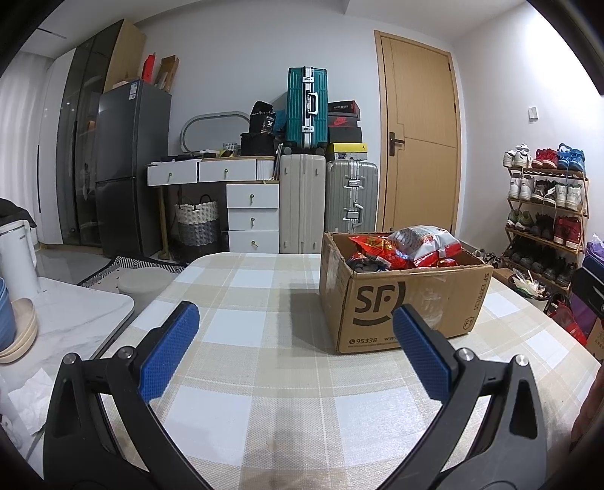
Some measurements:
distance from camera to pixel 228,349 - 0.25 m
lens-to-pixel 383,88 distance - 2.02 m
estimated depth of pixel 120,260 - 1.74 m
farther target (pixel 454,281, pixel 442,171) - pixel 442,171
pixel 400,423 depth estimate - 0.15 m
